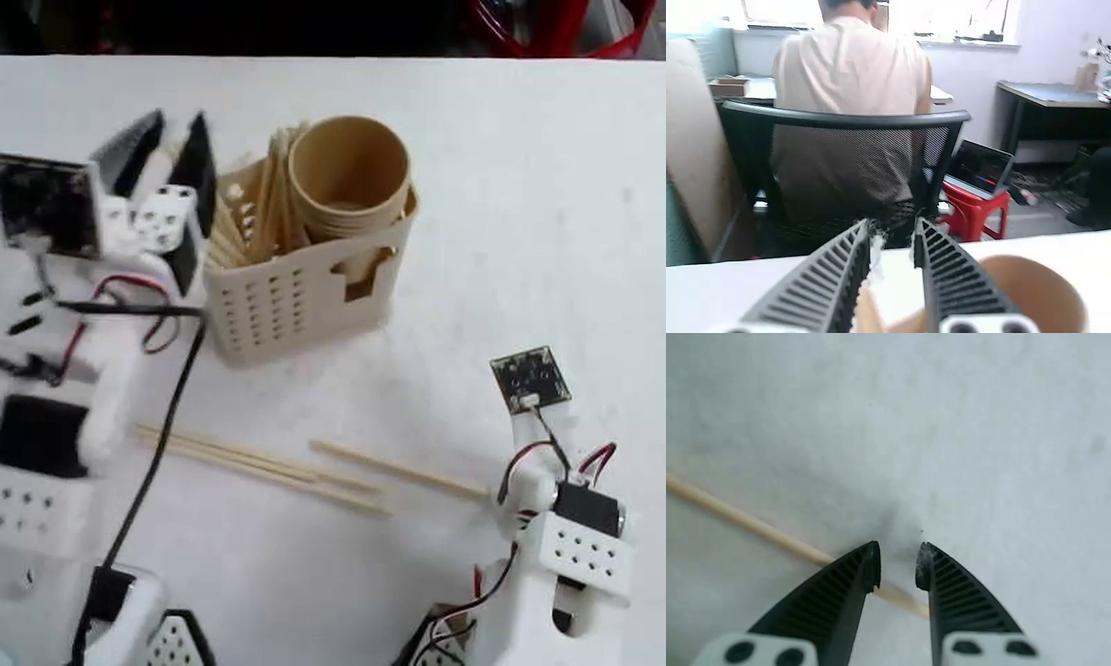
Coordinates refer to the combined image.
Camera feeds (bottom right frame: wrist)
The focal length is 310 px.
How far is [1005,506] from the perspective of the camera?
17.2 cm

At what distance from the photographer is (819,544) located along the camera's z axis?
16.0 cm

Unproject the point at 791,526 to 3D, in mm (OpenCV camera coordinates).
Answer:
(-46, 16, 155)

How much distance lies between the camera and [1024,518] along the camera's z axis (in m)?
0.17

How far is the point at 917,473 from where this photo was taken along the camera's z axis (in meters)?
0.16

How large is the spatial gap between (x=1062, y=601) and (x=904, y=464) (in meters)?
0.13

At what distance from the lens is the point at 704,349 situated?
0.445ft

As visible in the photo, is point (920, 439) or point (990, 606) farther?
point (920, 439)

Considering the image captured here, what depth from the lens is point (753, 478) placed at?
0.488ft

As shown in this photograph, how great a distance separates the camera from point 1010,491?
0.561 ft

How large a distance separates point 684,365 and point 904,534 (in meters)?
0.13

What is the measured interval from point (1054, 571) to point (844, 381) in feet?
0.51

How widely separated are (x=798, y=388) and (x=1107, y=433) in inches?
6.54

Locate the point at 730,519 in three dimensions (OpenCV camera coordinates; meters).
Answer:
(-0.073, 0.012, 0.150)

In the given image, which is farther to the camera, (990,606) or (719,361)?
(719,361)

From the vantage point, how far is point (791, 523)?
0.509 feet
